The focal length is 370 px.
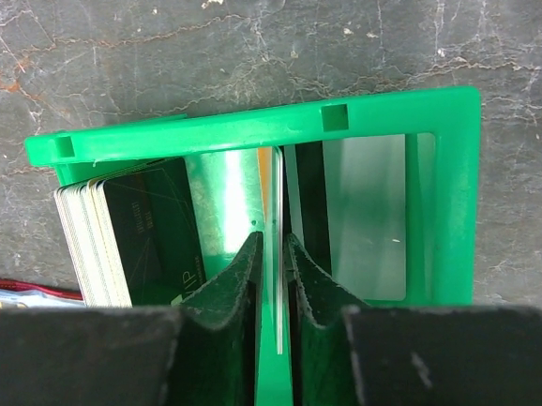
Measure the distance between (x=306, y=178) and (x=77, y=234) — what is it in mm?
107

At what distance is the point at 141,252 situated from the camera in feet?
0.546

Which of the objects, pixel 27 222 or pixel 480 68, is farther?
pixel 27 222

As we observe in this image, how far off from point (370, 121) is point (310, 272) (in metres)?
0.045

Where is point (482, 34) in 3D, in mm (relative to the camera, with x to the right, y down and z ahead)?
(87, -69, 147)

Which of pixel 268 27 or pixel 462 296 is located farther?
pixel 268 27

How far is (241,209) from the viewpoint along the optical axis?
0.200 m

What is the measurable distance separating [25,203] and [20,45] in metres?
0.098

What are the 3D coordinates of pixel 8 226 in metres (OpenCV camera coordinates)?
(-0.178, 0.016, 0.250)

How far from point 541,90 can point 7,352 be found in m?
0.187

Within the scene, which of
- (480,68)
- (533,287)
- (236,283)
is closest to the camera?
(236,283)

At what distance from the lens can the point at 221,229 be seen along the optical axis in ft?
0.677

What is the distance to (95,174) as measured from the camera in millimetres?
164

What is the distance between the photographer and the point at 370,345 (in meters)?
0.033

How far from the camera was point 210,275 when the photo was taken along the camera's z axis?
0.218 m

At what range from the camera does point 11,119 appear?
22.2 cm

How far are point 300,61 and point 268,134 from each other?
78 millimetres

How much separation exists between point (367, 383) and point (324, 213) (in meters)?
0.156

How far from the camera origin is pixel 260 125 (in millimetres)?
108

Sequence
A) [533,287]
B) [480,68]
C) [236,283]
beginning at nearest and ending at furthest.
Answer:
[236,283] → [480,68] → [533,287]

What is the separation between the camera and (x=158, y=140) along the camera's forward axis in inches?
4.59

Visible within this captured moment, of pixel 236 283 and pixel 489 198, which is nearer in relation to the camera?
pixel 236 283

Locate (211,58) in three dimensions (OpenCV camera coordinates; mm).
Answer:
(-29, -71, 180)
